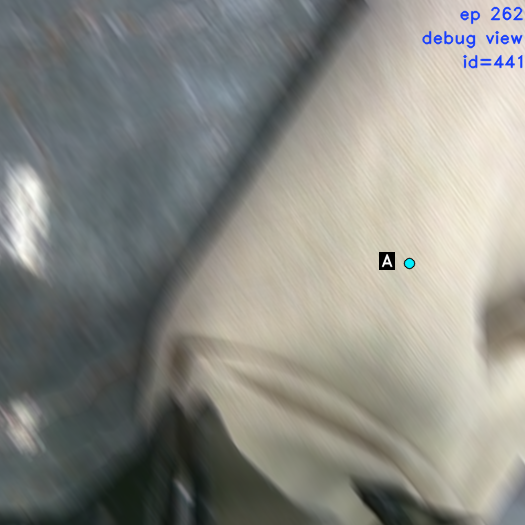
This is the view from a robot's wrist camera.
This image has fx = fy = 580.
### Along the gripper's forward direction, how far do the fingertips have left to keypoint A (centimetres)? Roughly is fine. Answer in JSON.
{"answer_cm": 4}

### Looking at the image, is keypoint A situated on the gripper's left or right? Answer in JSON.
{"answer": "right"}

